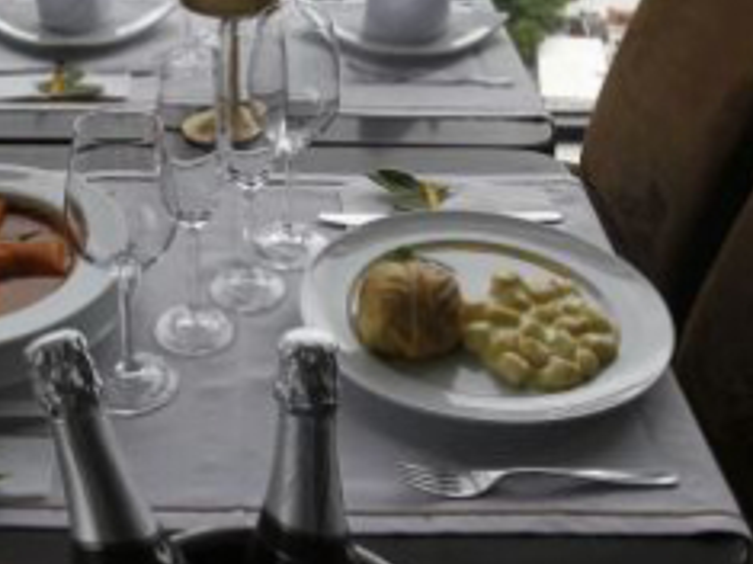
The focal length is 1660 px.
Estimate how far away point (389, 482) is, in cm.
112.7
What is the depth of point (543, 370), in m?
1.190
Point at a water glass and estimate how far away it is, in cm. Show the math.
Pixel: (190, 190)
Edges: (187, 40), (197, 357)
Span in pixels = sqrt((197 - 187)^2 + (357 - 40)^2) = 317 px
Real span: about 24.3 cm
Distance from the camera = focal length * real span / span in pixels = 1660 * 24.3 / 317 = 127.2 cm
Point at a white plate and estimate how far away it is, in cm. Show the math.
Pixel: (475, 273)
Edges: (302, 286), (674, 344)
Span in pixels = sqrt((674 - 302)^2 + (344 - 286)^2) = 376 px
Real span: about 29.0 cm
Distance from the camera = focal length * real span / span in pixels = 1660 * 29.0 / 376 = 128.0 cm
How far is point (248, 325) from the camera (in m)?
1.279
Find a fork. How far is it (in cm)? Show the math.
Pixel: (491, 479)
Edges: (405, 479), (674, 475)
Span in pixels = sqrt((674 - 405)^2 + (479 - 475)^2) = 269 px
Real span: about 18.1 cm
Distance from the camera = focal length * real span / span in pixels = 1660 * 18.1 / 269 = 111.7 cm
